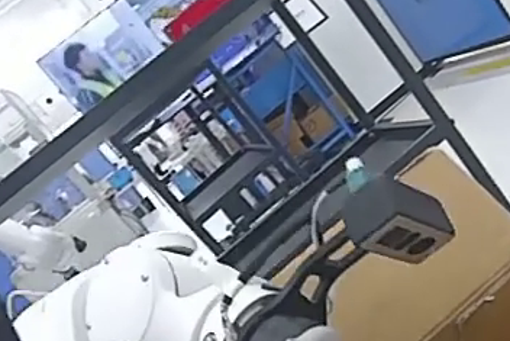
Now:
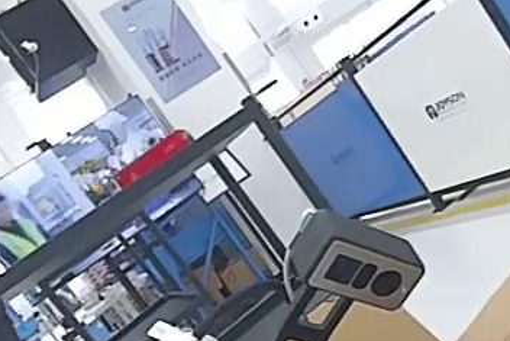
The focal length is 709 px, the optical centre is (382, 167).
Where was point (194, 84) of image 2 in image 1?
out of view
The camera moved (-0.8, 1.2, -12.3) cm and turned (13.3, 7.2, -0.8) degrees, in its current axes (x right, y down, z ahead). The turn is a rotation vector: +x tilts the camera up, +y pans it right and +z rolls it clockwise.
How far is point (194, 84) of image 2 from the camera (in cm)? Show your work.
Same point in image 1: out of view, so can't triangulate
Depth by eye ≈ 337.8 cm
